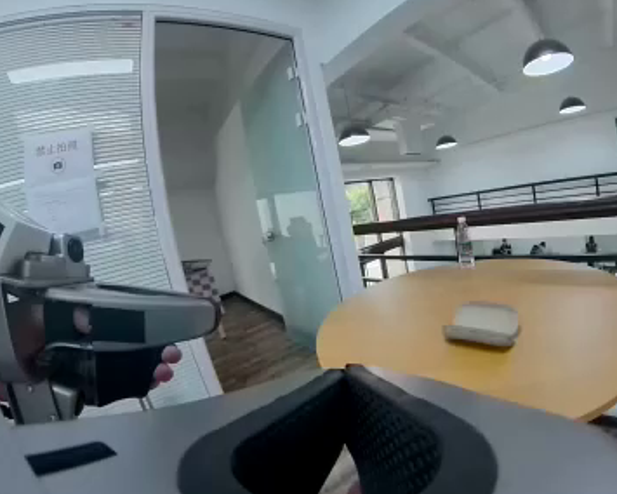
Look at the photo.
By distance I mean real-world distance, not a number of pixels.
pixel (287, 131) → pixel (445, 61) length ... 3.76 m
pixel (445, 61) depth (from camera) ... 3.46 m
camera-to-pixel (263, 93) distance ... 1.94 m
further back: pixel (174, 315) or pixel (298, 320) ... pixel (298, 320)
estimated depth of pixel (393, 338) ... 0.66 m
